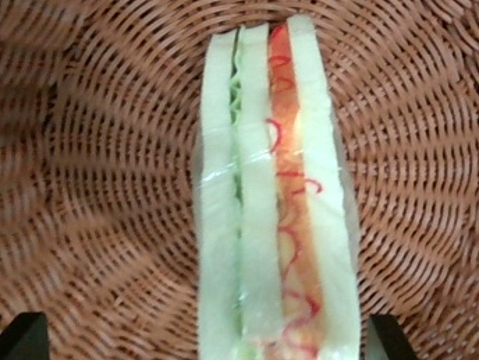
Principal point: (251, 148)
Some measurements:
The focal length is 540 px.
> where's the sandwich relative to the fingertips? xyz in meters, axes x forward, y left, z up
(0.016, -0.020, 0.026)
